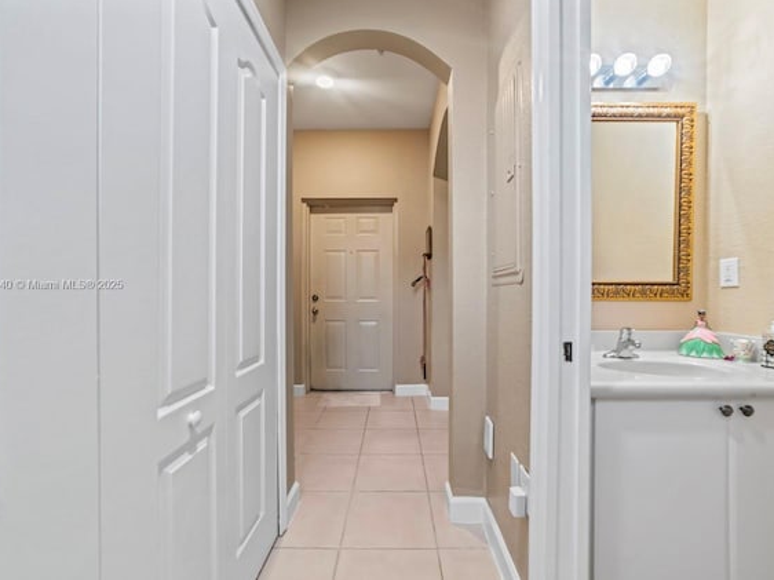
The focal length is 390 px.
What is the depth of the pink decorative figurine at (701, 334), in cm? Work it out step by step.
Endpoints: (701, 309), (701, 358)
True size ≈ 20.2 cm
Size in pixels = 358 - 309 = 49 px
Distance = focal length * true size / size in pixels = 390 * 20.2 / 49 = 160.8 cm
